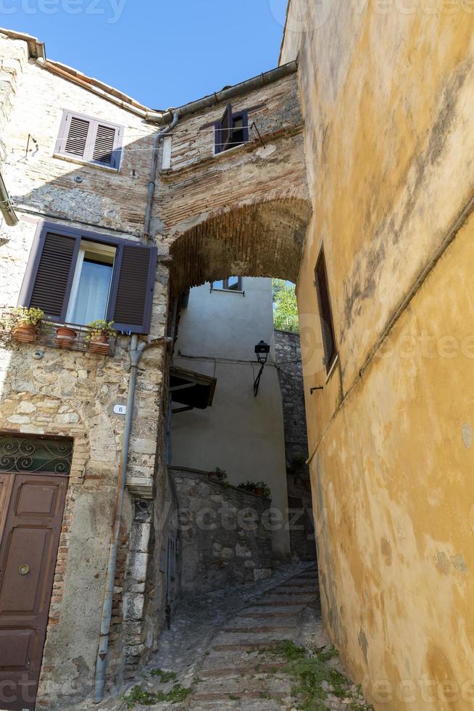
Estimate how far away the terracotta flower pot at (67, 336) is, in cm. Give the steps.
Edge pixels: (66, 326), (66, 348)
Real size: about 28.0 cm
Apparent size = 348 - 326 = 22 px
Focal length: about 470 px
Depth = focal length * real size / apparent size = 470 * 28.0 / 22 = 598.2 cm
